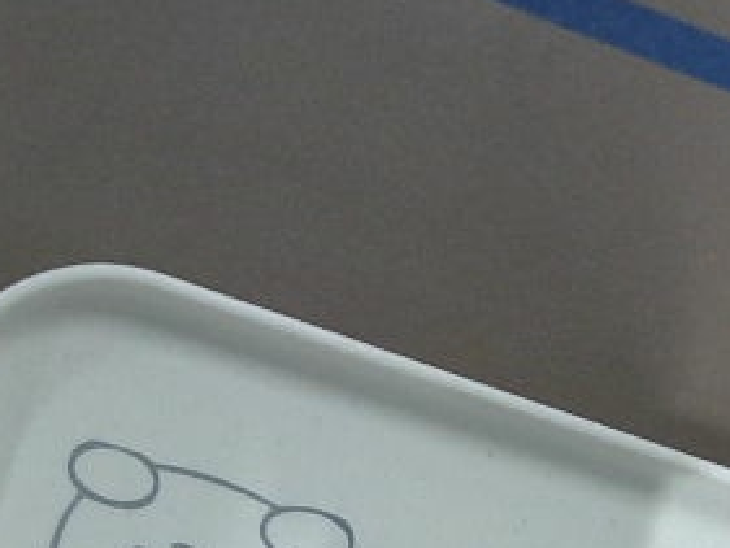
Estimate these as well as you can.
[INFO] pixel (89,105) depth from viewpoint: 23.6cm.
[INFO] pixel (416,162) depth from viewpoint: 24.6cm.
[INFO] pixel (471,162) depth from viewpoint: 24.8cm.
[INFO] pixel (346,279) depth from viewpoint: 24.4cm.
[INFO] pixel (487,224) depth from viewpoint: 24.9cm.
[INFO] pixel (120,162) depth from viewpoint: 23.7cm.
